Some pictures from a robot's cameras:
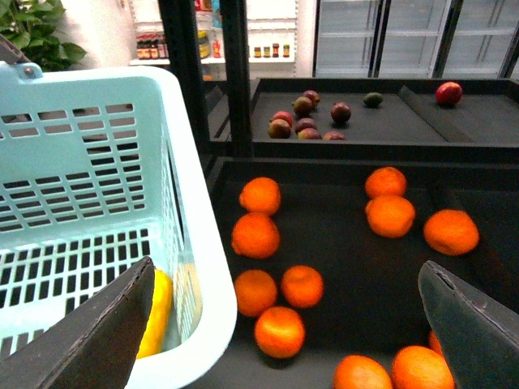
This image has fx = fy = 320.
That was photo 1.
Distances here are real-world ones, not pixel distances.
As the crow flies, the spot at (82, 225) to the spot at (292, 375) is 13.8 inches.
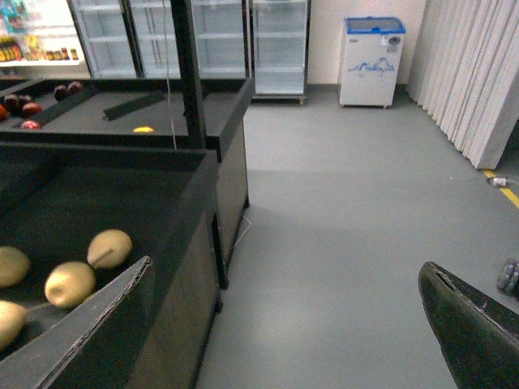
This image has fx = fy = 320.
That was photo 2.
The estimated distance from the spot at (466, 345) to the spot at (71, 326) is 3.7 inches.
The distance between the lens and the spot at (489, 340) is 2.9 inches.
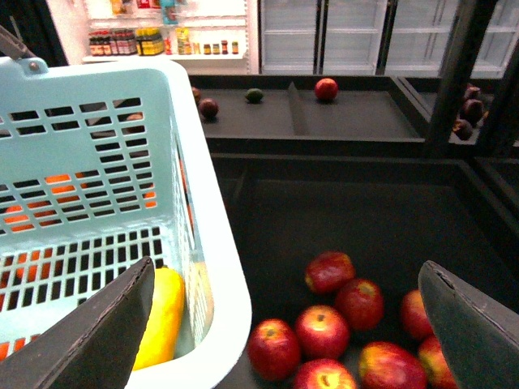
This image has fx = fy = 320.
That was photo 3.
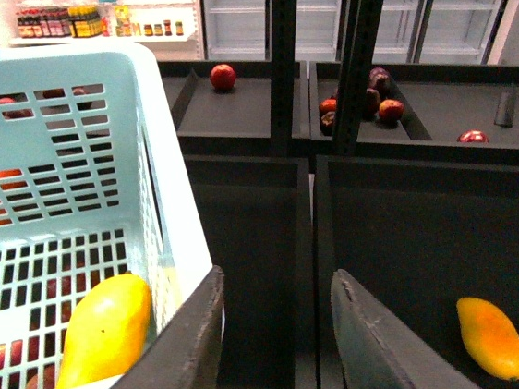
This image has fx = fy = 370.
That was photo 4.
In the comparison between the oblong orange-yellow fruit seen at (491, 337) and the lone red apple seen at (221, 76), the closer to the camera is the oblong orange-yellow fruit.
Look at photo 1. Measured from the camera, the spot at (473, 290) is 3.3 inches away.
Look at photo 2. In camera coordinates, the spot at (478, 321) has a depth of 3.0 inches.
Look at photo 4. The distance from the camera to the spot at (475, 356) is 19.7 inches.
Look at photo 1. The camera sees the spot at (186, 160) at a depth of 9.1 inches.
